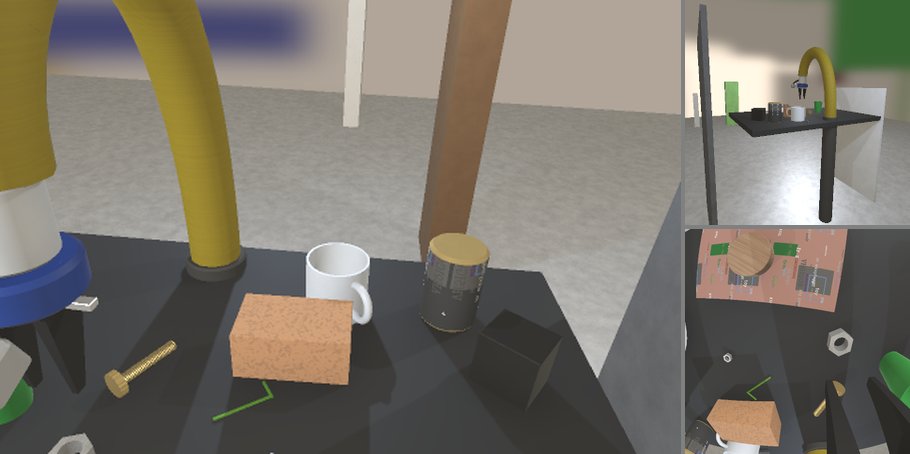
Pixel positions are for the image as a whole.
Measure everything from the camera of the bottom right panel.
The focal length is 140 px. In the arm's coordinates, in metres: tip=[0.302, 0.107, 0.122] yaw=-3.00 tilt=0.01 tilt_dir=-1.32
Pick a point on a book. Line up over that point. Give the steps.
Book: pixel (790, 272)
Going straight down, the gripper lands at: (830, 341)
Gap right in the picture ≈ -0.049 m
Gap up in the picture ≈ 0.086 m
Picture right, in the arm's axes = (cos(yaw), sin(yaw)) = (cos(-3.00), sin(-3.00)) = (-0.990, -0.141)
Picture up, in the arm's axes = (-sin(yaw), cos(yaw)) = (0.141, -0.990)
Move = gap right * picture right + gap up * picture up = -0.049 * (-0.990, -0.141) + 0.086 * (0.141, -0.990) = (0.061, -0.078) m
Goal = tip + move = (0.302, 0.107) + (0.061, -0.078) = (0.363, 0.029) m
Length of the move = sqrt(0.061^2 + (-0.078)^2) = 0.099 m
Lined up before moving (within 0.02 m)? 0.099 >= 0.02, so no
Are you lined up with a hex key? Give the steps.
Hex key: pixel (756, 387)
Going straight down, the gripper lands at: (830, 341)
Gap right in the picture ≈ -0.118 m
Gap up in the picture ≈ -0.091 m
Picture right, in the arm's axes = (cos(yaw), sin(yaw)) = (cos(-3.00), sin(-3.00)) = (-0.990, -0.141)
Picture up, in the arm's axes = (-sin(yaw), cos(yaw)) = (0.141, -0.990)
Move = gap right * picture right + gap up * picture up = -0.118 * (-0.990, -0.141) + (-0.091) * (0.141, -0.990) = (0.104, 0.107) m
Goal = tip + move = (0.302, 0.107) + (0.104, 0.107) = (0.406, 0.214) m
Length of the move = sqrt(0.104^2 + 0.107^2) = 0.149 m
Lined up (within 0.02 m)? 0.149 >= 0.02, so no
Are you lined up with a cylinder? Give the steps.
Cylinder: pixel (750, 255)
Going straight down, the gripper lands at: (830, 341)
Gap right in the picture ≈ -0.085 m
Gap up in the picture ≈ 0.105 m
Picture right, in the arm's axes = (cos(yaw), sin(yaw)) = (cos(-3.00), sin(-3.00)) = (-0.990, -0.141)
Picture up, in the arm's axes = (-sin(yaw), cos(yaw)) = (0.141, -0.990)
Move = gap right * picture right + gap up * picture up = -0.085 * (-0.990, -0.141) + 0.105 * (0.141, -0.990) = (0.099, -0.092) m
Goal = tip + move = (0.302, 0.107) + (0.099, -0.092) = (0.401, 0.015) m
Length of the move = sqrt(0.099^2 + (-0.092)^2) = 0.135 m
Lined up (within 0.02 m)? 0.135 >= 0.02, so no
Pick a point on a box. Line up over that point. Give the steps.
Box: pixel (746, 421)
Going straight down, the gripper lands at: (830, 341)
Gap right in the picture ≈ -0.132 m
Gap up in the picture ≈ -0.132 m
Picture right, in the arm's axes = (cos(yaw), sin(yaw)) = (cos(-3.00), sin(-3.00)) = (-0.990, -0.141)
Picture up, in the arm's axes = (-sin(yaw), cos(yaw)) = (0.141, -0.990)
Move = gap right * picture right + gap up * picture up = -0.132 * (-0.990, -0.141) + (-0.132) * (0.141, -0.990) = (0.112, 0.149) m
Goal = tip + move = (0.302, 0.107) + (0.112, 0.149) = (0.414, 0.256) m
Length of the move = sqrt(0.112^2 + 0.149^2) = 0.186 m
Lined up before moving (within 0.02 m)? 0.186 >= 0.02, so no
